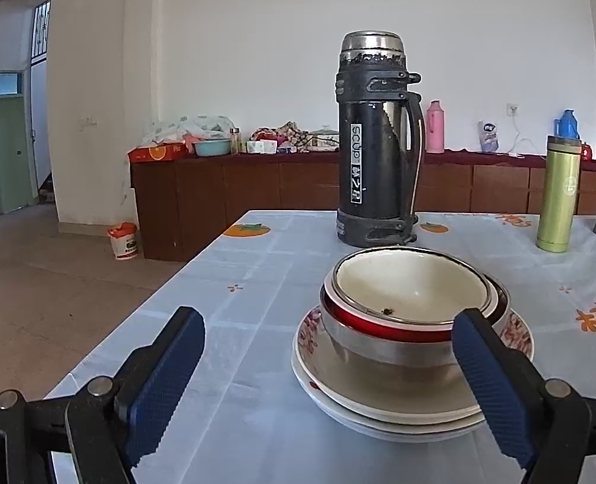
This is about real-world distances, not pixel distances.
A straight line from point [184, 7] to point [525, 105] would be 2.80 m long.
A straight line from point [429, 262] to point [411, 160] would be 0.28 m long.
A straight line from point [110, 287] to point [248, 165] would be 1.28 m long.
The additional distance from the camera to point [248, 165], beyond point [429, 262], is 2.06 m.
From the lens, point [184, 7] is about 2.44 m away.
